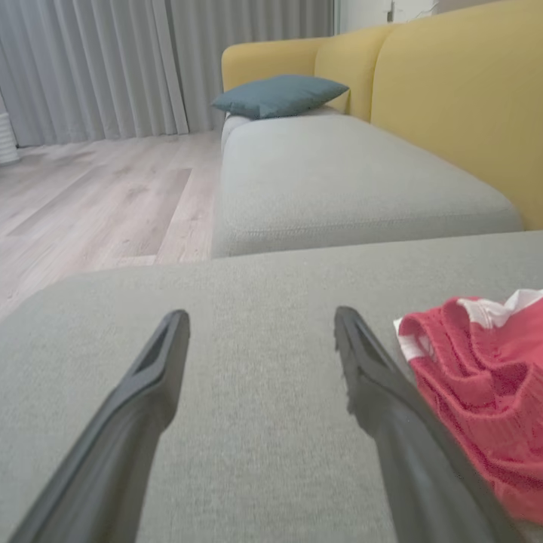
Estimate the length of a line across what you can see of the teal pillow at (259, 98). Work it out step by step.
Real span ~ 64.3 cm
Edges: (212, 104), (347, 87)
Span in pixels = sqrt((347 - 212)**2 + (104 - 87)**2) = 136 px
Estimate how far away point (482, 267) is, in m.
0.39
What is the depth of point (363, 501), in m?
0.20
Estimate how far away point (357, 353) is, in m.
0.09
